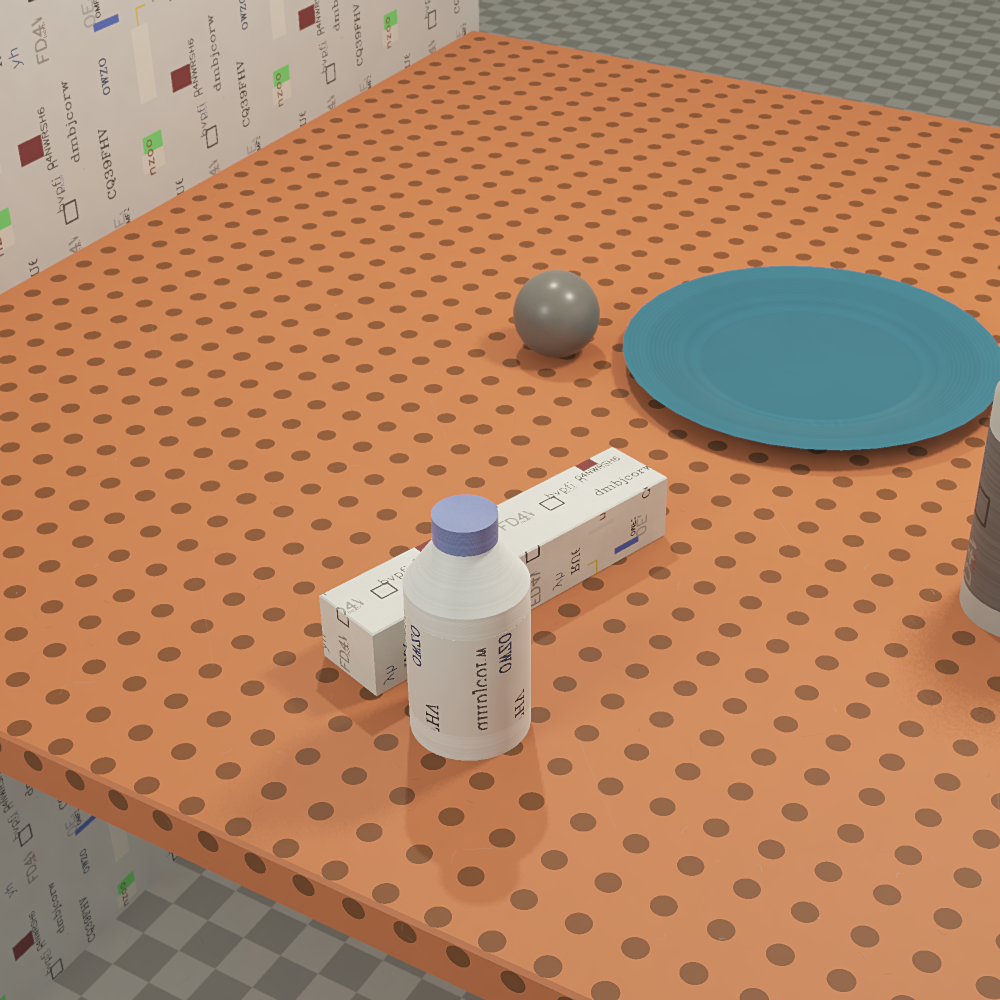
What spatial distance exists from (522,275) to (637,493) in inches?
13.66

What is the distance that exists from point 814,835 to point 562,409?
1.256 feet

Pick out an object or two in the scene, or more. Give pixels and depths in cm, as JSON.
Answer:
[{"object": "bottle", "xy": [468, 635], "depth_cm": 75.7}, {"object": "ball", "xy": [556, 313], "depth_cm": 107.9}]

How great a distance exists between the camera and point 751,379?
1.082m

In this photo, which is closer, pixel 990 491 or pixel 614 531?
pixel 990 491

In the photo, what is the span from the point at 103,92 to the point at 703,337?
47.6 cm

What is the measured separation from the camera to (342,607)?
83.3 centimetres

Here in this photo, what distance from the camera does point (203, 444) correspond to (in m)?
1.033

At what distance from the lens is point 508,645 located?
0.768 meters

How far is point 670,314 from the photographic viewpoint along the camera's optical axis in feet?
3.739

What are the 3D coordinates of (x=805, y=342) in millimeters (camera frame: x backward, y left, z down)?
(-1122, -202, -104)

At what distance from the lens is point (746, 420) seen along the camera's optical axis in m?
1.027

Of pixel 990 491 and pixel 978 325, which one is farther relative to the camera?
pixel 978 325

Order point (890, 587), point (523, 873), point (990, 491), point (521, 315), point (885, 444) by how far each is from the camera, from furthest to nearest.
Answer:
point (521, 315) > point (885, 444) > point (890, 587) > point (990, 491) > point (523, 873)

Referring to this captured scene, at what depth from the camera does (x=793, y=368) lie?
3.588 ft

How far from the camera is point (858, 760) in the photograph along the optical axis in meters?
0.795

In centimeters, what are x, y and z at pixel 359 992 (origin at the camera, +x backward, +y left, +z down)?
(-147.7, 12.2, 42.8)

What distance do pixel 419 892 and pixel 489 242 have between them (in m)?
0.643
